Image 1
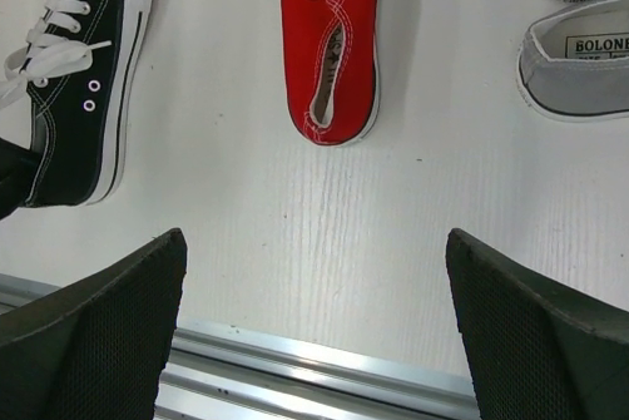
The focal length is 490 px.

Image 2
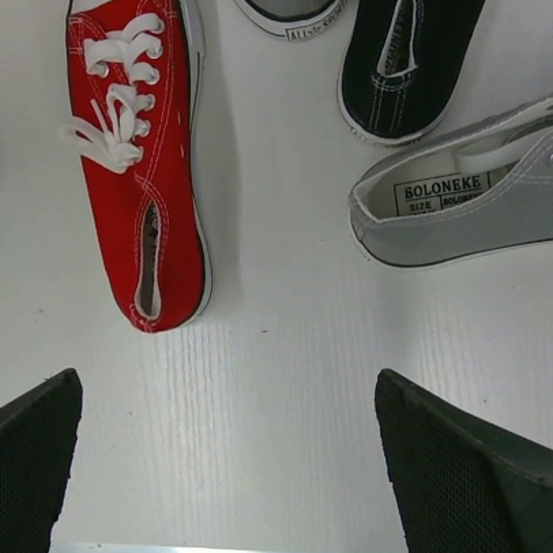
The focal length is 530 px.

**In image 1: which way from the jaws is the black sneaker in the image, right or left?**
Left

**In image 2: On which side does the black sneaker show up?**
Right

